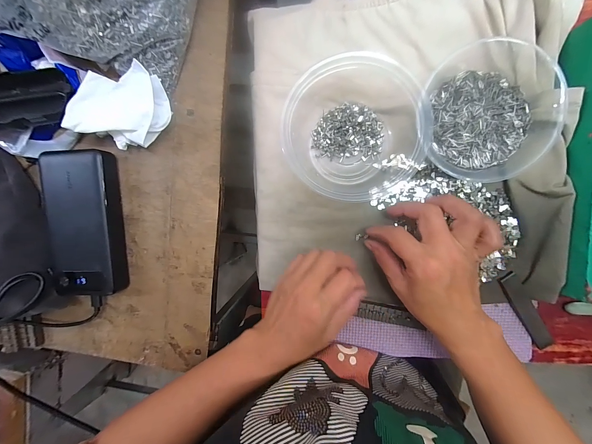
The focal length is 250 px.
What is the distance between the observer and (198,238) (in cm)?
28.4

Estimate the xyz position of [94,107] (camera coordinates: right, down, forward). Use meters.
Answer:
(-0.193, -0.110, 0.244)

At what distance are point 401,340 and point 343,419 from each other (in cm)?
13.8

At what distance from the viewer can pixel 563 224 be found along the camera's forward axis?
0.244 metres

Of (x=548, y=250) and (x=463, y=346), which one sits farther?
(x=548, y=250)

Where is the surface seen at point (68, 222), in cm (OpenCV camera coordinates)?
(-23.9, 0.1, 26.6)

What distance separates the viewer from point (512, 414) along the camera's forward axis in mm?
228

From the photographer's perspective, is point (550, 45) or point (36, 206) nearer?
point (550, 45)

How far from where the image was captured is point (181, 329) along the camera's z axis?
297 mm

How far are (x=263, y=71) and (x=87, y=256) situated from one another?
281 mm

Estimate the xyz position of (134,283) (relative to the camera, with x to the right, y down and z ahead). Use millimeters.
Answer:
(-189, 72, 297)

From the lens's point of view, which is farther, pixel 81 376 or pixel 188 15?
pixel 81 376

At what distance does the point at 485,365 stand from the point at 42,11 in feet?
1.596

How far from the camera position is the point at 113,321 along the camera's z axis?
0.301 meters

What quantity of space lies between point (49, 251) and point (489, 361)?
44.7cm

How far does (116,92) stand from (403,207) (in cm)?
30.6

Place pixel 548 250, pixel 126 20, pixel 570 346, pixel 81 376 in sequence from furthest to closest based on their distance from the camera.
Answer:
1. pixel 81 376
2. pixel 570 346
3. pixel 548 250
4. pixel 126 20

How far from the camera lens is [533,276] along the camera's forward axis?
0.264 meters

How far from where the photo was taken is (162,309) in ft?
0.962

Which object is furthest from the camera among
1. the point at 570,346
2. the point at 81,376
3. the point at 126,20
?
the point at 81,376

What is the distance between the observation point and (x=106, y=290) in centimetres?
27.6

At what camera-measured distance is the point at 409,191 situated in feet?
0.918

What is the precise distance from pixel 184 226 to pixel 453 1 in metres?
0.377
